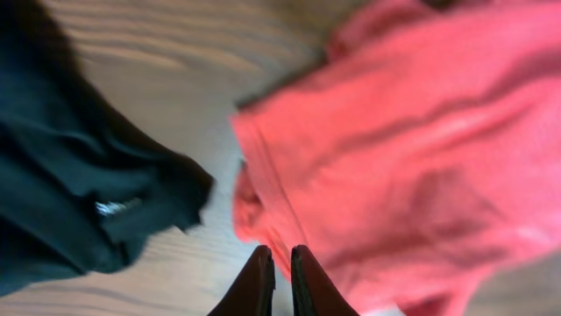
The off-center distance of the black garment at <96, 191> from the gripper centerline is 155mm to the left.
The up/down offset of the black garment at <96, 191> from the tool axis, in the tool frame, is 57mm down.
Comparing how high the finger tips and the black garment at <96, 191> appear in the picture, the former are lower.
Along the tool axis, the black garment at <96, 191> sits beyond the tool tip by 129mm.
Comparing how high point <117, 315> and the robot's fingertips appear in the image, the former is lower.
